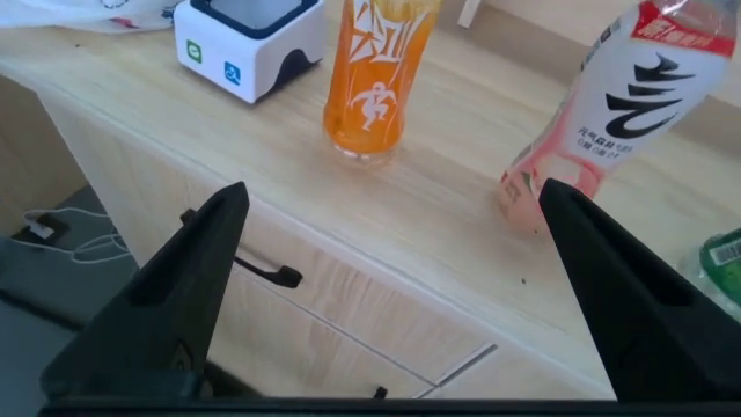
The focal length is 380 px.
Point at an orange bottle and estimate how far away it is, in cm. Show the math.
Position in the image: (376, 70)
Edges: (334, 66), (414, 81)
Apparent size = sqrt((414 - 334)**2 + (81 - 66)**2) = 81 px
True size ~ 5.9 cm
Distance = focal length * true size / apparent size = 380 * 5.9 / 81 = 27.7 cm
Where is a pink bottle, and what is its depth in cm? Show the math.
Position in the image: (602, 116)
Edges: (581, 63), (651, 139)
Apparent size = sqrt((651 - 581)**2 + (139 - 63)**2) = 103 px
True size ~ 6.3 cm
Distance = focal length * true size / apparent size = 380 * 6.3 / 103 = 23.2 cm
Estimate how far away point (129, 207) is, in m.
0.45
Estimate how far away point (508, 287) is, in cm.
29.0
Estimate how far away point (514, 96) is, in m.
0.44
